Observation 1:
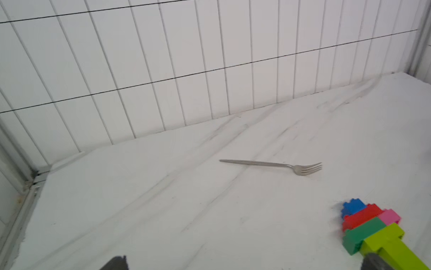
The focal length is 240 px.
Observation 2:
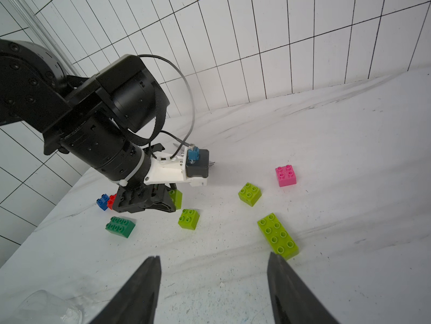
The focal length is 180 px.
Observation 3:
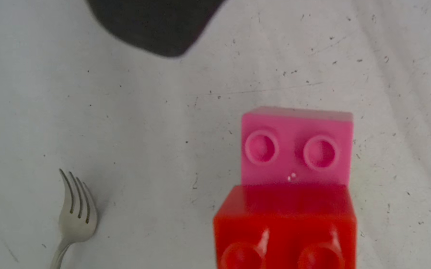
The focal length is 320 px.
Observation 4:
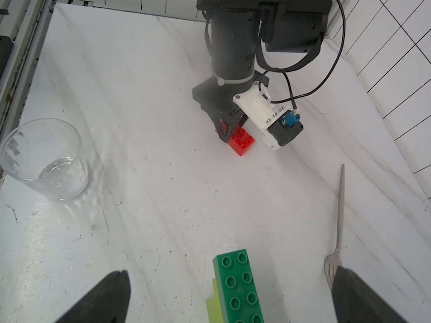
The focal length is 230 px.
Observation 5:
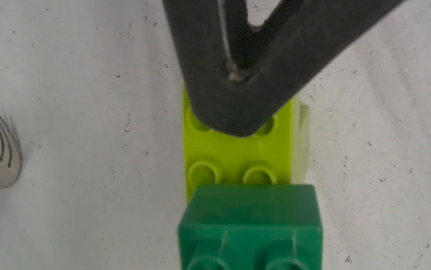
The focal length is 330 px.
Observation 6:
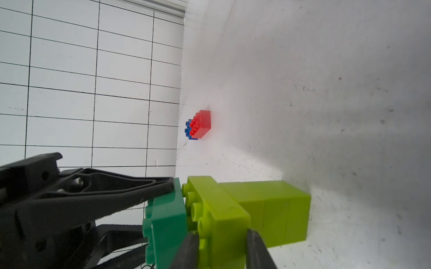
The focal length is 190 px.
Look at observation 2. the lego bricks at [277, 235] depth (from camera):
28.3 cm
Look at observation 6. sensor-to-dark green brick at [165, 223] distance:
10.7 cm
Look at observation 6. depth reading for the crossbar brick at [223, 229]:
9.0 cm
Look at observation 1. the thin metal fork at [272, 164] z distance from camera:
49.2 cm
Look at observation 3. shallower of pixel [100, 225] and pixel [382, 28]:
Pixel [382, 28]
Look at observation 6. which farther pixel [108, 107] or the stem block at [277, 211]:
Pixel [108, 107]
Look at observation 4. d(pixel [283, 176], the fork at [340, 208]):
10.9 cm
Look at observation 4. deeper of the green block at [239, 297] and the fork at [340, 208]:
The fork
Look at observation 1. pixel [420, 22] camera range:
70.8 cm
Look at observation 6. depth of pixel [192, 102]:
48.4 cm
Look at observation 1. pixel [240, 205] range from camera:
43.2 cm
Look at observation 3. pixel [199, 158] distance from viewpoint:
19.7 cm
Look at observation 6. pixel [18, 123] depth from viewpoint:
56.4 cm
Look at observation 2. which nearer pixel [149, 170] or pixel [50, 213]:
Pixel [149, 170]
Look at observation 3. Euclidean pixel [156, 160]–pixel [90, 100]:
5.2 cm
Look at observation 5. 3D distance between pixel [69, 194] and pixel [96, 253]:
3.6 cm
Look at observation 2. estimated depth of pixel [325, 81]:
52.7 cm
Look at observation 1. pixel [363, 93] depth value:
66.9 cm
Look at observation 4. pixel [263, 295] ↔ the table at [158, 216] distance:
17.0 cm
